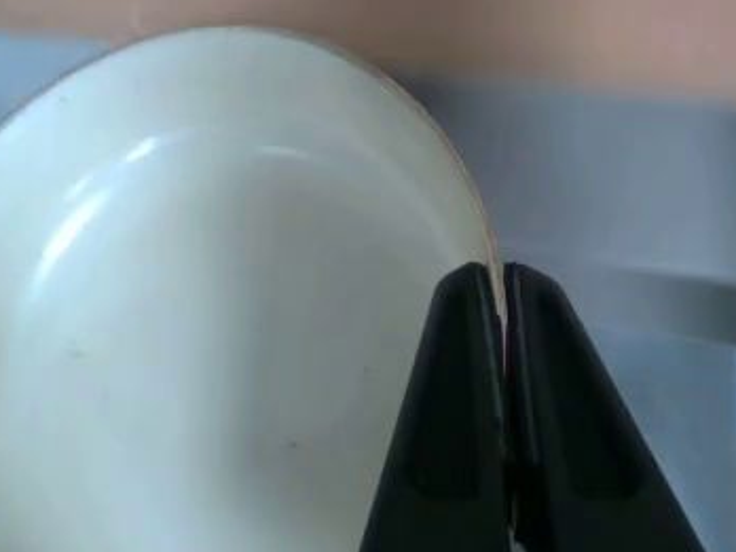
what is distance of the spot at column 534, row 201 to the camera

57.1 centimetres from the camera.

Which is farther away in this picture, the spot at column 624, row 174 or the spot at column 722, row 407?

The spot at column 722, row 407.

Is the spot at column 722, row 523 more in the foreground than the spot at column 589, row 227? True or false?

False

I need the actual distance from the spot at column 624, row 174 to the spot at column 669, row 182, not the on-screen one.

Best guess: 3.6 centimetres.

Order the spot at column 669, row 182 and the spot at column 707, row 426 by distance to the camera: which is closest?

Closer: the spot at column 669, row 182

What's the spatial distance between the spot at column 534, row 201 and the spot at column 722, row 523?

I'd say 51.5 centimetres.

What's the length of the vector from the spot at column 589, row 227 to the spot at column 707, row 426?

Approximately 43.1 centimetres.

